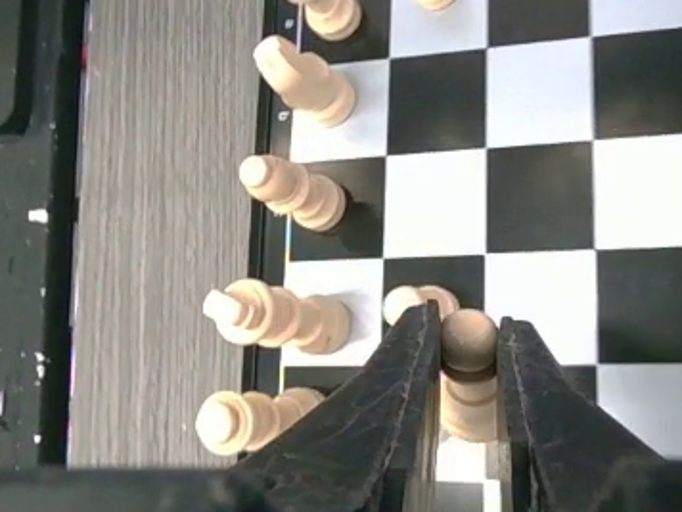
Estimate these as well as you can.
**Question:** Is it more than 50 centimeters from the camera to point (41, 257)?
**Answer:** no

